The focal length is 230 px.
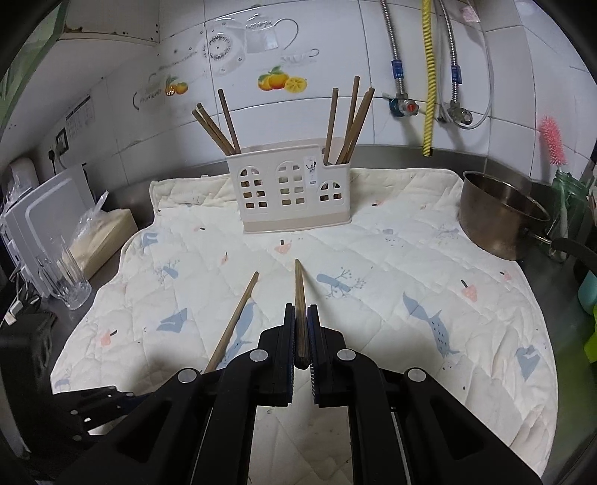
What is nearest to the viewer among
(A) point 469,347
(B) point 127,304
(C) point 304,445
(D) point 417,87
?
(C) point 304,445

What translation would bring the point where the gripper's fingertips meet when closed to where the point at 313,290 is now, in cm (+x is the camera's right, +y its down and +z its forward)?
(1.8, 0.8, 14.2)

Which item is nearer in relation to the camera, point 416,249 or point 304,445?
point 304,445

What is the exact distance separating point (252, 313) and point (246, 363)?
186 mm

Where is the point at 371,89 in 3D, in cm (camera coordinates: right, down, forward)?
(9.4, -21.2, 22.9)

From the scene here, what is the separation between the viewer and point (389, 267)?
0.288 meters

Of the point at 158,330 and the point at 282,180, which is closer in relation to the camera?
the point at 158,330

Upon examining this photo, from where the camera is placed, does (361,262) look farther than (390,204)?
No

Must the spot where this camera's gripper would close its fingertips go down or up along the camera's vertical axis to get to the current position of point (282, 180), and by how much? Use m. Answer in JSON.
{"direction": "up", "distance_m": 0.150}

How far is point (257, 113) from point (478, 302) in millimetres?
510

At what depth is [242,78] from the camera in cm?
36.7

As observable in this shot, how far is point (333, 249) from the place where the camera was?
336 millimetres

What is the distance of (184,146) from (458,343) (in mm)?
622

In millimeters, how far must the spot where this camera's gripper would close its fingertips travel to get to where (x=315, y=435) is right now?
104

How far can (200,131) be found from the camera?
0.439 metres

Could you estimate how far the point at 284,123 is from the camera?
1.404 ft

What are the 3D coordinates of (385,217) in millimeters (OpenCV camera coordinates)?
(162, -67, 399)

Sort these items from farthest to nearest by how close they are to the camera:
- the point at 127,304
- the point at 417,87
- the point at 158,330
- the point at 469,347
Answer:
the point at 417,87 → the point at 127,304 → the point at 158,330 → the point at 469,347

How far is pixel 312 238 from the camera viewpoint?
1.192ft

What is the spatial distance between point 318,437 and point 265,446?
1.65 inches

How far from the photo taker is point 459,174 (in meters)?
0.424

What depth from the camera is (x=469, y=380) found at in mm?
142

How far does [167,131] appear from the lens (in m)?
0.433

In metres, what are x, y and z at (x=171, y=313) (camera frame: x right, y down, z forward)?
(-0.166, 0.078, 0.262)

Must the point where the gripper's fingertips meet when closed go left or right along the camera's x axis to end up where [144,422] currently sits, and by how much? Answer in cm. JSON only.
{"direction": "left", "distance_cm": 4.5}

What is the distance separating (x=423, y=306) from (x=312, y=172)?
9.66 inches
